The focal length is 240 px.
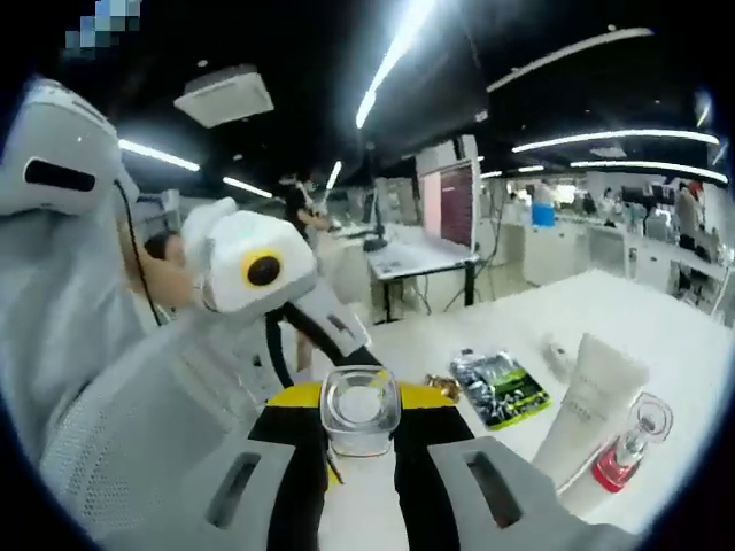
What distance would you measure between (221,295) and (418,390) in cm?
12.3

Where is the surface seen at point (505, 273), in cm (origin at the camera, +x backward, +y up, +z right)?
(-305.4, 5.3, 203.9)

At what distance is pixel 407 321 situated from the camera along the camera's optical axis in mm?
568

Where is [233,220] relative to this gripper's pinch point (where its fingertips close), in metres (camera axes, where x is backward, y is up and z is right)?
(-0.014, 0.093, -0.097)

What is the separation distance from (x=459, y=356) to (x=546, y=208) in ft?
9.406

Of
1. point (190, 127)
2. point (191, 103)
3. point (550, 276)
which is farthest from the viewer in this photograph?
point (190, 127)

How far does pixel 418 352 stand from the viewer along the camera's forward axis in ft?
1.433

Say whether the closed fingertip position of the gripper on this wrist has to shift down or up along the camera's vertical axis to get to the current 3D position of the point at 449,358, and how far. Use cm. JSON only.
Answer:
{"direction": "down", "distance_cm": 9.1}

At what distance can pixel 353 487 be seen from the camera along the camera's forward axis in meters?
0.187

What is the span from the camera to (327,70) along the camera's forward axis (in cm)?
193.5

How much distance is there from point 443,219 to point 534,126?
4818mm

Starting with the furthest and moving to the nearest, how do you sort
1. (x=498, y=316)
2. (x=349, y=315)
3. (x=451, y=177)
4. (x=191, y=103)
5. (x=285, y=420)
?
1. (x=191, y=103)
2. (x=451, y=177)
3. (x=498, y=316)
4. (x=349, y=315)
5. (x=285, y=420)

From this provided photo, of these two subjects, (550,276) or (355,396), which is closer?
(355,396)

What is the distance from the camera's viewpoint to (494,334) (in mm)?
451

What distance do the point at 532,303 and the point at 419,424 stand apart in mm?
659

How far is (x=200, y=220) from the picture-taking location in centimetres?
13.6

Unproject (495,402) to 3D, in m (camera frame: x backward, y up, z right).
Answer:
(-0.274, -0.177, 0.187)

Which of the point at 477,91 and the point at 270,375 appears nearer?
the point at 270,375

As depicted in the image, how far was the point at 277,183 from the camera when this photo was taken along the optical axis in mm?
4614

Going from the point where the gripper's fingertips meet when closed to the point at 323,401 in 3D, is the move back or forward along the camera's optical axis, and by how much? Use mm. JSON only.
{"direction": "back", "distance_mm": 41}

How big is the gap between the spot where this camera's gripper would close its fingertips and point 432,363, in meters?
0.307

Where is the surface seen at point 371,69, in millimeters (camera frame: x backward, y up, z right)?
(-1961, 2299, 96)

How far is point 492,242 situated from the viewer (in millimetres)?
3288

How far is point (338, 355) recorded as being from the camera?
0.521 feet

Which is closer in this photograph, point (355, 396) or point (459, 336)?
point (355, 396)

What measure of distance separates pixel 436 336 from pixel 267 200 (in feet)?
16.564

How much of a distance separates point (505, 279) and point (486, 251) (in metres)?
0.709
